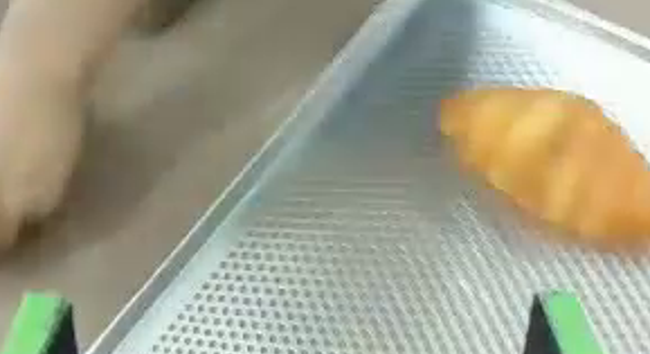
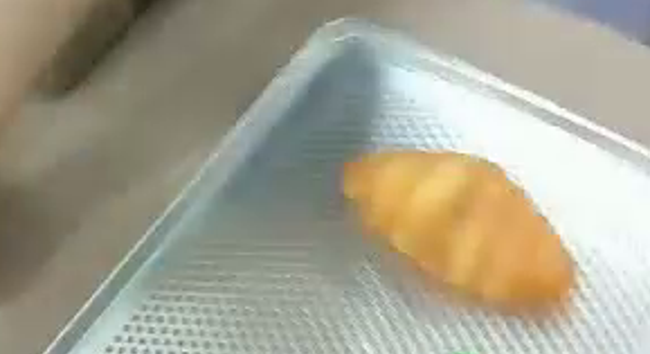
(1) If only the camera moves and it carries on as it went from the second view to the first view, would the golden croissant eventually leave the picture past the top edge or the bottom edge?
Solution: the top edge
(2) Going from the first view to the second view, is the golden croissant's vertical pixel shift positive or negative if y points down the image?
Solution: positive
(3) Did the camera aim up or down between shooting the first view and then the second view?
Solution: up
